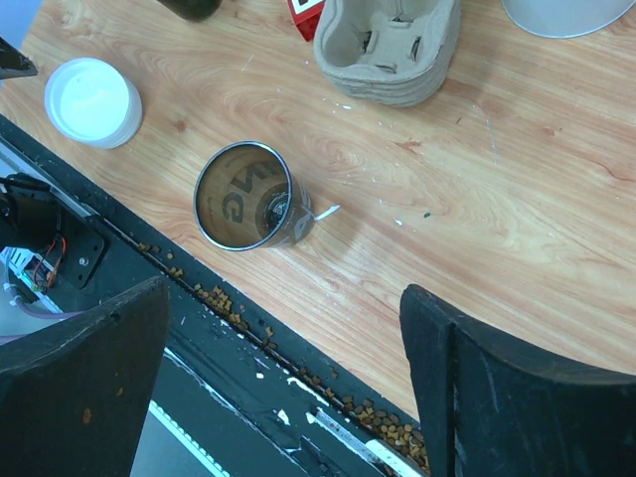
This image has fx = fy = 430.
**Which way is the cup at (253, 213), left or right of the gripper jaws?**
left

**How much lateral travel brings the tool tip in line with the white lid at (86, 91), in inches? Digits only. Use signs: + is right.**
-9.4

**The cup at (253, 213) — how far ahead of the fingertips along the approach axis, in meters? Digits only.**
0.198

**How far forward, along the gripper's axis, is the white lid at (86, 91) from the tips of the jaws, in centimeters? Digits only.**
35.1

